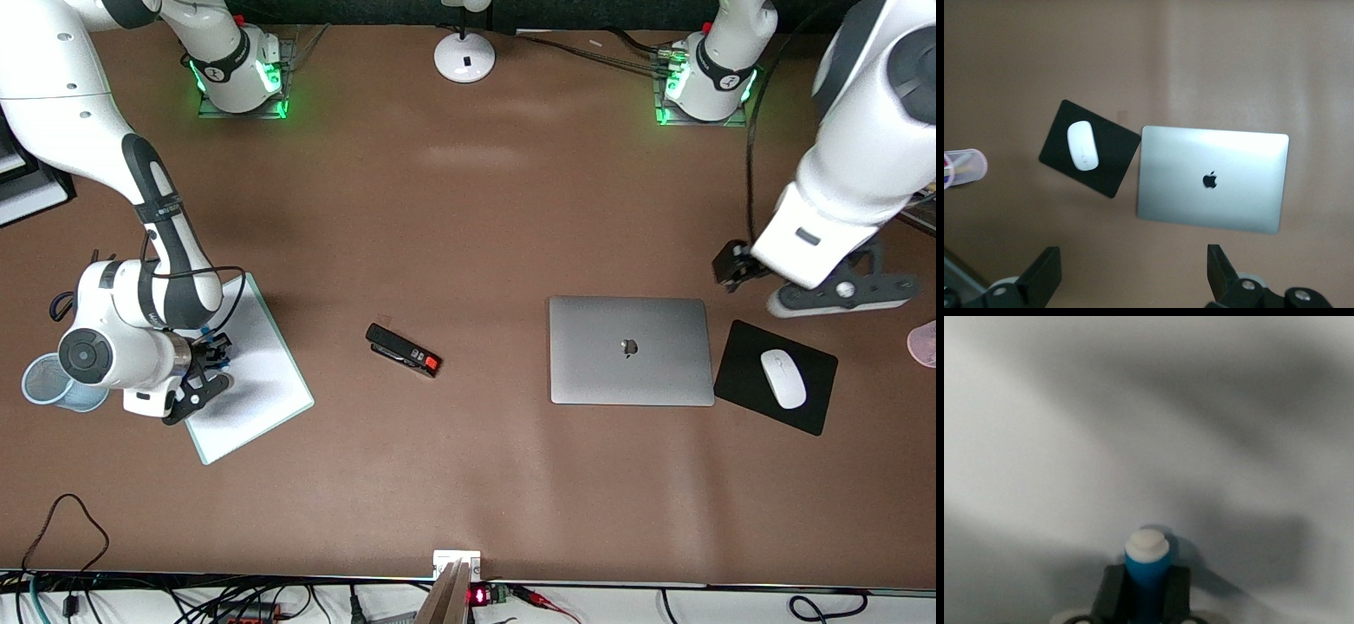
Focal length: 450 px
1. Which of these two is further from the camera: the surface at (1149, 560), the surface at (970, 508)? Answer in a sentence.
The surface at (970, 508) is the farther one.
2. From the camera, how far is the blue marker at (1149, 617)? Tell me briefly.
Approximately 160 millimeters.
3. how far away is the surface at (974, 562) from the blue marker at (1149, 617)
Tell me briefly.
Somewhere around 79 millimeters.
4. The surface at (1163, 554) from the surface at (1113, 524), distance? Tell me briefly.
Close to 26 millimeters.
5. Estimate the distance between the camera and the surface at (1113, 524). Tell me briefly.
170 millimeters or so.
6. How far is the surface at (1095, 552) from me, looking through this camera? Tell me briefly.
176 millimeters or so.
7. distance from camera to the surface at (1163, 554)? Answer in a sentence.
Its depth is about 153 millimeters.
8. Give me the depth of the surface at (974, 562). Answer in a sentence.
The surface at (974, 562) sits about 190 millimeters away.
